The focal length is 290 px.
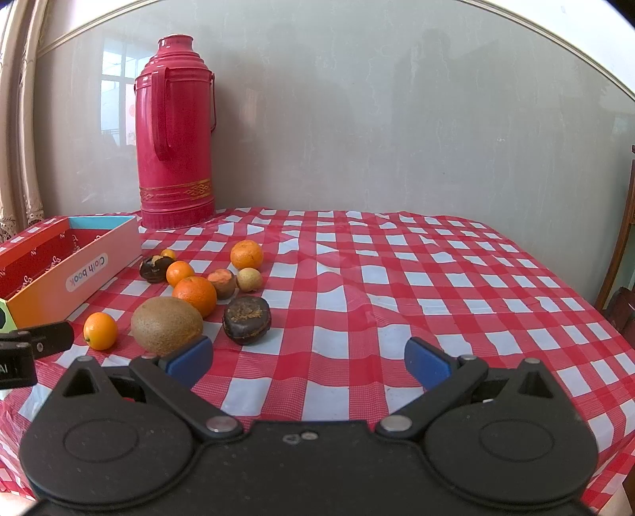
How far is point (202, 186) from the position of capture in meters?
0.492

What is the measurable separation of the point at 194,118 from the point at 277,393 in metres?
0.454

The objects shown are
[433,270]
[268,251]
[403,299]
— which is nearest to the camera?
[403,299]

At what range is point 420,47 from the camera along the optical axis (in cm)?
45.0

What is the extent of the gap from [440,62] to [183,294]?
630mm

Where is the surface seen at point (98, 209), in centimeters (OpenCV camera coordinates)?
(-55.9, -15.8, 62.4)

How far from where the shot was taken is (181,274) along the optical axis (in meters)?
0.290

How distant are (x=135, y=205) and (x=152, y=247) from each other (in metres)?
0.306

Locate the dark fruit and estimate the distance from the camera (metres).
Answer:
(247, 320), 0.228 metres

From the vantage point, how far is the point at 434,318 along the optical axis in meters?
0.267

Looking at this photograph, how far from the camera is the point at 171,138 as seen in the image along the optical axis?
41.1 centimetres

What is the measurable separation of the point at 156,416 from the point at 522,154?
769mm

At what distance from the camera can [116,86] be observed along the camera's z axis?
0.490 meters

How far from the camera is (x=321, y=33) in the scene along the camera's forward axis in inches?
17.77

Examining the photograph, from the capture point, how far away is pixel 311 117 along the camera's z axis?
532 mm

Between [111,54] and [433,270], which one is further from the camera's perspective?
[111,54]

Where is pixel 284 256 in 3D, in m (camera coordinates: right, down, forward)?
(-0.034, -0.017, 0.386)

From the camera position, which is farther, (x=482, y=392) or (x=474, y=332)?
(x=474, y=332)
